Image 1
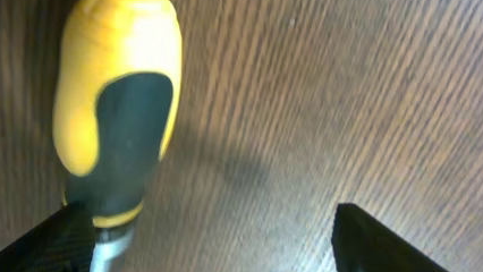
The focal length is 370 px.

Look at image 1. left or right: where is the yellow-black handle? left
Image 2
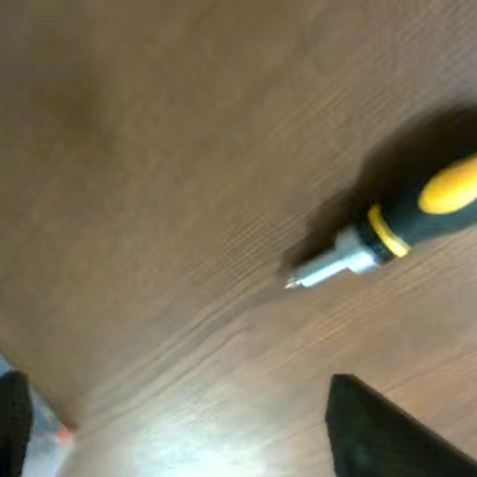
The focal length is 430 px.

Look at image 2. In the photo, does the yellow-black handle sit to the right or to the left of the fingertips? right
